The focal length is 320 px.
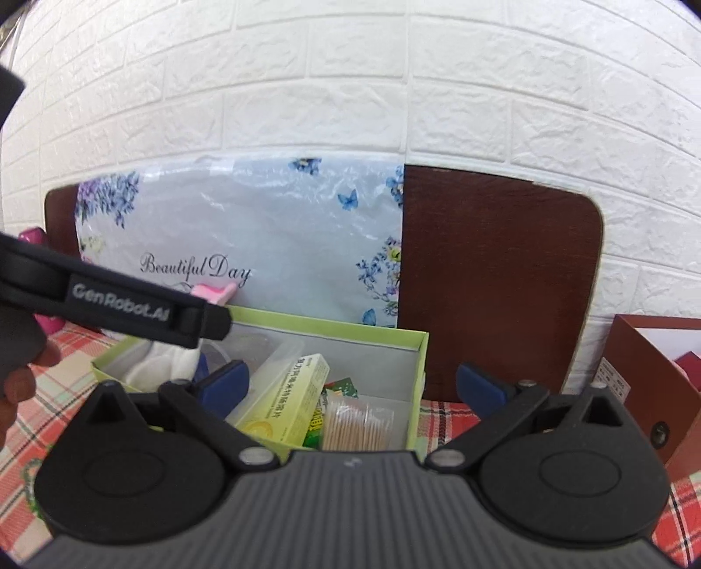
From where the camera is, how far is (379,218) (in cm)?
29.8

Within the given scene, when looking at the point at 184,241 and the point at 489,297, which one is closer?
the point at 489,297

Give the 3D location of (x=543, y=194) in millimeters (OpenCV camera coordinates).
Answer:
(182, -84, 263)

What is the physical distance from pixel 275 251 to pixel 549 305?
0.29m

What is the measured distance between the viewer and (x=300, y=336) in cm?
32.9

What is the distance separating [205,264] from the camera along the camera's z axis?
34.6 centimetres

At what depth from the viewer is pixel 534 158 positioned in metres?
0.27

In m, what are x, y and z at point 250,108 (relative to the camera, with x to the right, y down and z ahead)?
(-0.109, -0.190, 0.306)

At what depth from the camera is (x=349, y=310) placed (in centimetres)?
33.0

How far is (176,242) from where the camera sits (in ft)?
1.13

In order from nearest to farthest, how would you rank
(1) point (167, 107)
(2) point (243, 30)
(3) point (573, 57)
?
(3) point (573, 57) → (2) point (243, 30) → (1) point (167, 107)

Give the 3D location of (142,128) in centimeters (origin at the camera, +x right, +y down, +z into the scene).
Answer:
(-28.0, -20.7, 33.4)

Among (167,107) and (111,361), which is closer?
(111,361)

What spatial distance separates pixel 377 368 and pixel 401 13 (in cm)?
37.0

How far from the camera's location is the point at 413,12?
243 mm

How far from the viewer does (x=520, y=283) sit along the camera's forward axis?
29.0 centimetres

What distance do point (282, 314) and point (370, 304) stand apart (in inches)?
3.56

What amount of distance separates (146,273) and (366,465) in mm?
419

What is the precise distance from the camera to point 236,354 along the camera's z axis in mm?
360

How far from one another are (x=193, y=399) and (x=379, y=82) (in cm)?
31.2

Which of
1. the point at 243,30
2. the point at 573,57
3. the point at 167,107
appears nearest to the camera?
the point at 573,57

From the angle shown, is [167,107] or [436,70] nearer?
[436,70]

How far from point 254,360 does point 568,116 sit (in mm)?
437
